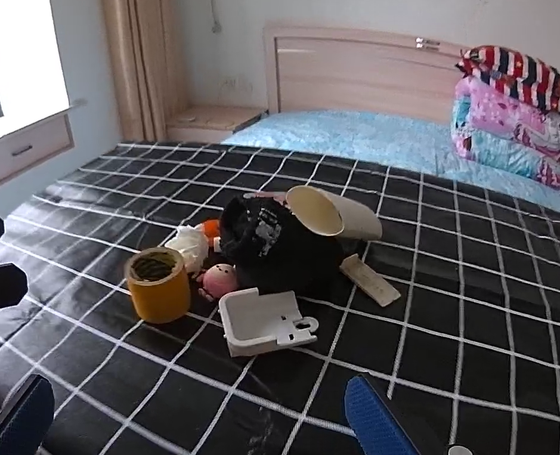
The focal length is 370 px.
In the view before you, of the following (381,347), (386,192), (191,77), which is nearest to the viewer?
(381,347)

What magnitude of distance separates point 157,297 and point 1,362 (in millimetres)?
149

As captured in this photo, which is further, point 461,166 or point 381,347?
point 461,166

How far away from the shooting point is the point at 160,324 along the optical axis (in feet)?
0.868

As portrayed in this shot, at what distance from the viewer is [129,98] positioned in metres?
1.682

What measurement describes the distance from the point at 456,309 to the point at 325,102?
182.8cm

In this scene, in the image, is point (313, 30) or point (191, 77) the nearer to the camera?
point (313, 30)

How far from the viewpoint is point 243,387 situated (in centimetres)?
21.9

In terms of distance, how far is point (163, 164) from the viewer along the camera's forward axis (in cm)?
53.6

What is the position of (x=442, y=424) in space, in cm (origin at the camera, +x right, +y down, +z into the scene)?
(11.0, 11.7, 19.2)

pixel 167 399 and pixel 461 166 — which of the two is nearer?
pixel 167 399

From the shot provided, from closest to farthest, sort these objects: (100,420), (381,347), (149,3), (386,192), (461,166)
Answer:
(100,420), (381,347), (386,192), (461,166), (149,3)

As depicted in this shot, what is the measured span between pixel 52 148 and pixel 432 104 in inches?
72.43

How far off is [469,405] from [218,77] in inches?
87.74

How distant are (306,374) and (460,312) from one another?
0.476 ft

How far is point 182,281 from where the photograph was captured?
0.869 feet

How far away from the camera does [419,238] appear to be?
1.190ft

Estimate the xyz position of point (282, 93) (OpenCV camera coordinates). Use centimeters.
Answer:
(3.8, -76.5, 200.9)

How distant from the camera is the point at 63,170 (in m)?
1.479

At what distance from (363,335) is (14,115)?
2038 millimetres

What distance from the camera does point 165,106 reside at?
194.9 cm

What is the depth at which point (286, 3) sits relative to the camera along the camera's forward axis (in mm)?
1716

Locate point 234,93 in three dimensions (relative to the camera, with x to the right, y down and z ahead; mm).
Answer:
(-246, -823, 2134)
